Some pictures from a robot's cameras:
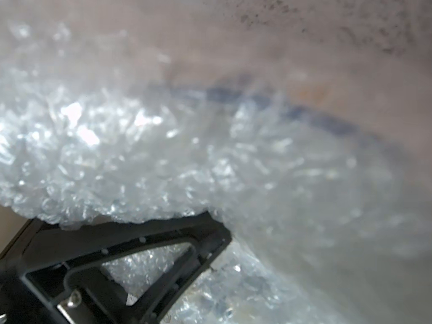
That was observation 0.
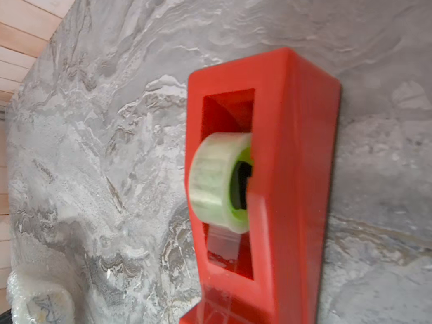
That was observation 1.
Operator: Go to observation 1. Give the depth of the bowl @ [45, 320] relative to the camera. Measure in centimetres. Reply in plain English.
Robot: From where the picture was taken, the bowl @ [45, 320] is about 27.9 centimetres away.
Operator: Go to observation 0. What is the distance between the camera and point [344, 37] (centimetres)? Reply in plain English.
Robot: Point [344, 37] lies at roughly 11.8 centimetres from the camera.
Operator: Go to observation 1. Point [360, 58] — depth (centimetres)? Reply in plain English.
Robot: Point [360, 58] has a depth from the camera of 17.2 centimetres.
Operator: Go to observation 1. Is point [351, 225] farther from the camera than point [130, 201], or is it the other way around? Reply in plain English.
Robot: Checking point [351, 225] against point [130, 201], the farther from the camera turns out to be point [130, 201].
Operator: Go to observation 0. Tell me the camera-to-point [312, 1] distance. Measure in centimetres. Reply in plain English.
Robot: In camera coordinates, point [312, 1] has a depth of 12.2 centimetres.
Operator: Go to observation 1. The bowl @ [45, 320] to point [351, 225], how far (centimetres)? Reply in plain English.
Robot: As the crow flies, the bowl @ [45, 320] to point [351, 225] is 32.2 centimetres.
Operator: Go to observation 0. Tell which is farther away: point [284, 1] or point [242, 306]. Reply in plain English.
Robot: Between point [284, 1] and point [242, 306], the one lying at greater depth is point [242, 306].
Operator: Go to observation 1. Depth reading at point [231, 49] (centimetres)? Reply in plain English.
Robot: The distance from the camera to point [231, 49] is 22.7 centimetres.
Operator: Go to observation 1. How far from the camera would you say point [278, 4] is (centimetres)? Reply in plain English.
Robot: Relative to the camera, point [278, 4] sits at a depth of 20.4 centimetres.
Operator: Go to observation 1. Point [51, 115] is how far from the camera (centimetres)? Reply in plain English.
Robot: Seen from the camera, point [51, 115] lies at a depth of 47.0 centimetres.
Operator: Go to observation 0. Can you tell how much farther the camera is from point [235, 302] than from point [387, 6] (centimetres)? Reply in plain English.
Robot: Seen from the camera, point [235, 302] lies further off than point [387, 6] by about 5.3 centimetres.
